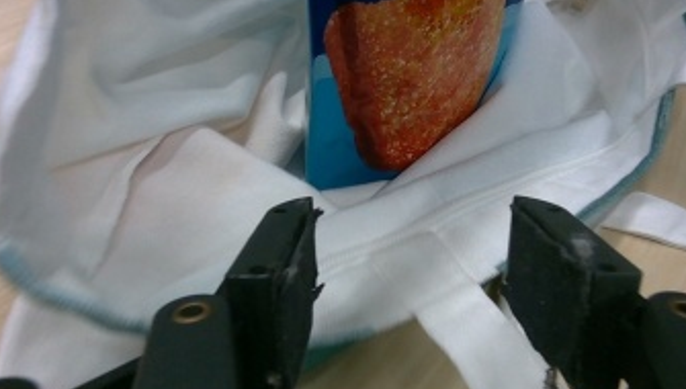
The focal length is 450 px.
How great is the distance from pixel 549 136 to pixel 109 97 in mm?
201

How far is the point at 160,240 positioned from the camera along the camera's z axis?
0.182 metres

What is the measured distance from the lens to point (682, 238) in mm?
205

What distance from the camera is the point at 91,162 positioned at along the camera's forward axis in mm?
203

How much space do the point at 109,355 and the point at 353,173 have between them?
10.7cm

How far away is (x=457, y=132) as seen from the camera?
18.5cm

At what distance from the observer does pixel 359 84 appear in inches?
5.94

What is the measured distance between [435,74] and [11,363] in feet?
0.560

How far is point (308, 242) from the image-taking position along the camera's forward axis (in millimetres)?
90

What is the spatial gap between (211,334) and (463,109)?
0.149 meters

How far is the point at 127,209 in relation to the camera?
0.191m

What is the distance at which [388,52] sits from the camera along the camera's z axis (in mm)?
144

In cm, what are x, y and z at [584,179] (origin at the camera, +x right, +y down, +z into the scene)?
(10.0, -0.6, 17.6)

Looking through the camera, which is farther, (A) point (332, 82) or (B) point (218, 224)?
(B) point (218, 224)

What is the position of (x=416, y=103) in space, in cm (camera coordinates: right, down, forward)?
(2.8, -3.4, 16.6)

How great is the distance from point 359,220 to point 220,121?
99 mm

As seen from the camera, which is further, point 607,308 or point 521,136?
point 521,136

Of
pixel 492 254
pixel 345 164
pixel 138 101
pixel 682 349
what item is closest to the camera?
pixel 682 349

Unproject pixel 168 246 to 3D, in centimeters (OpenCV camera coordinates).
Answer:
(-6.8, 2.1, 18.1)

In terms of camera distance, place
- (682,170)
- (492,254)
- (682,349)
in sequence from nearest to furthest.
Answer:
(682,349)
(492,254)
(682,170)

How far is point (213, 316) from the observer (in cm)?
6.9

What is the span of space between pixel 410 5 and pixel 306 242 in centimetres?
8.7

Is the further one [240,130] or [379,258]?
[240,130]
